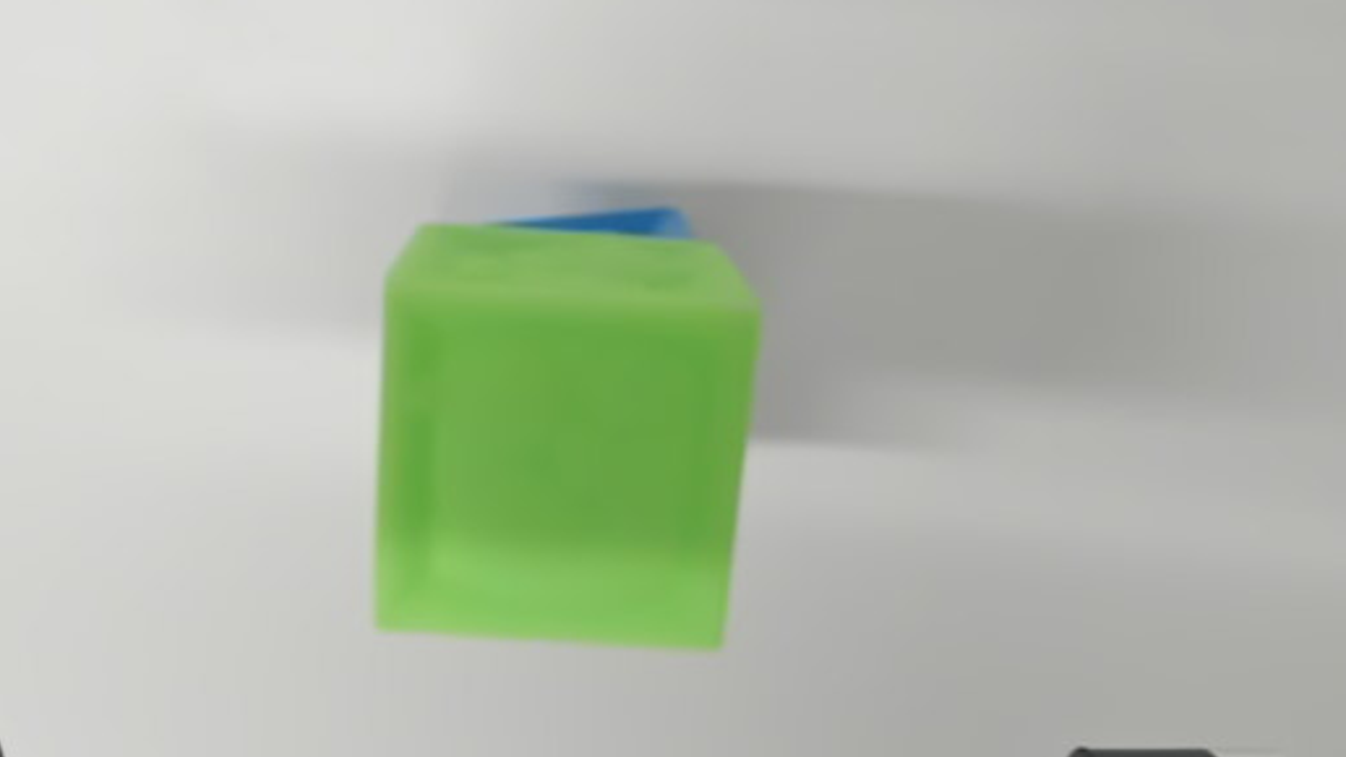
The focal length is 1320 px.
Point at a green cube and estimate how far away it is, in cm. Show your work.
Position in the image: (567, 369)
Edges: (381, 424), (745, 447)
Size in pixels = sqrt((745 - 381)^2 + (447 - 424)^2) = 365 px
Actual size: about 5.3 cm
Distance from the camera = focal length * actual size / size in pixels = 1320 * 5.3 / 365 = 19.2 cm
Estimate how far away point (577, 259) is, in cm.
22.0
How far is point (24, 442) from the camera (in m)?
0.30
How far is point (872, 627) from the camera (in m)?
0.31
